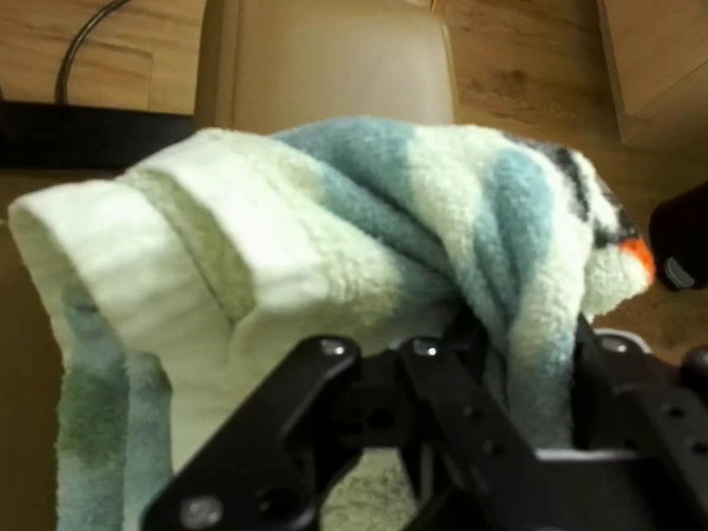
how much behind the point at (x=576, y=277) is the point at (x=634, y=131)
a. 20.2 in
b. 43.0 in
b. 43.0 in
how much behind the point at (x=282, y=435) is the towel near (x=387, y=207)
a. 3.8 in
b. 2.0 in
b. 2.0 in
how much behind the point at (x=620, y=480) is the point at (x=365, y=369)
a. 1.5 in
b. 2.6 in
a. 1.5 in
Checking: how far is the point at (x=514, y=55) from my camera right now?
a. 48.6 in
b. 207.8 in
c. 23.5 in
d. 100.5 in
a. 48.6 in
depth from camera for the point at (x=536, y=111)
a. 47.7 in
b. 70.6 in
a. 47.7 in
